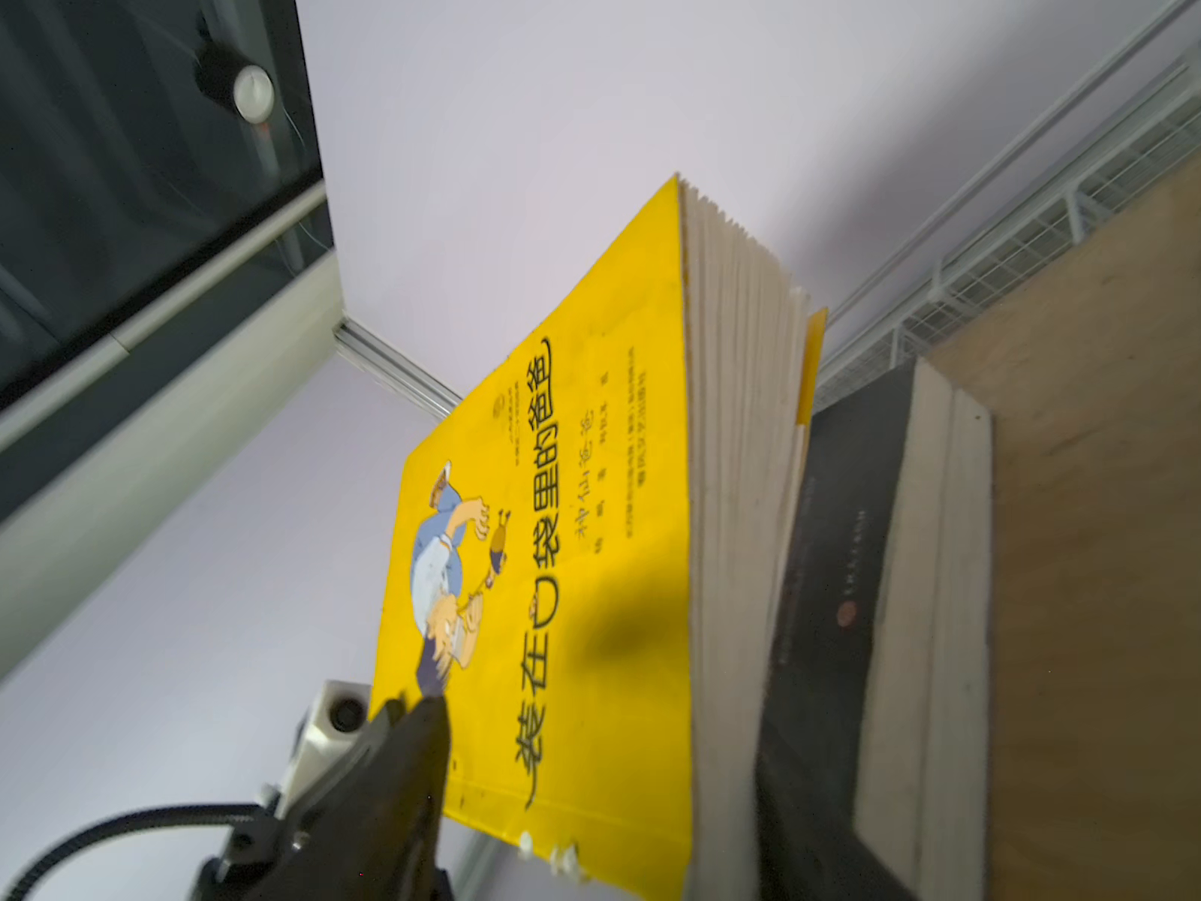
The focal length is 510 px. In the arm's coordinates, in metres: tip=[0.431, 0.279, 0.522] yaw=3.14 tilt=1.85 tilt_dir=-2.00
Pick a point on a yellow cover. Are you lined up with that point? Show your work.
Yellow cover: at (540, 530)
Spot straight below the gripper: (594, 737)
Error right in the picture ≈ 0.018 m, ignoring height (the point only appears left of the landing spot because of the viewpoint)
Error up in the picture ≈ 0.042 m
Picture right, in the arm's axes = (cos(yaw), sin(yaw)) = (cos(3.14), sin(3.14)) = (-1.000, 0.002)
Picture up, in the arm's axes = (-sin(yaw), cos(yaw)) = (-0.002, -1.000)
Move = error right × picture right + error up × picture up = 0.018 × (-1.000, 0.002) + 0.042 × (-0.002, -1.000) = (-0.018, -0.042) m
Target = tip + move = (0.431, 0.279) + (-0.018, -0.042) = (0.413, 0.237) m
Distance to move = √((-0.018)² + (-0.042)²) = 0.046 m
Lined up (within 0.02 m)? 0.046 ≥ 0.02, so no
